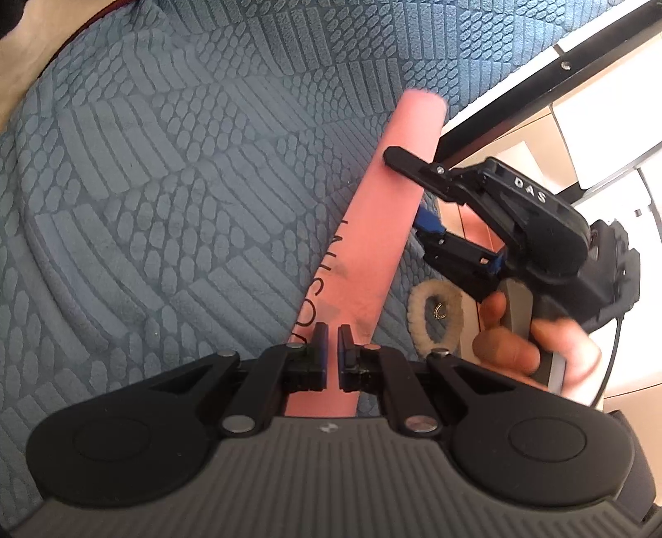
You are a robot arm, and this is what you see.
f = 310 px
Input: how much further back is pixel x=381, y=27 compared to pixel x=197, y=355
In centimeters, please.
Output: 9.3
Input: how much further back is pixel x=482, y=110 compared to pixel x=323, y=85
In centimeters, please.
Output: 6.1
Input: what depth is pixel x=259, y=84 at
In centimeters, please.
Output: 22.8
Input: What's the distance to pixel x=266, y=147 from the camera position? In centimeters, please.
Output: 21.4
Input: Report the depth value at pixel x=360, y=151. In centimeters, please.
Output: 28.9
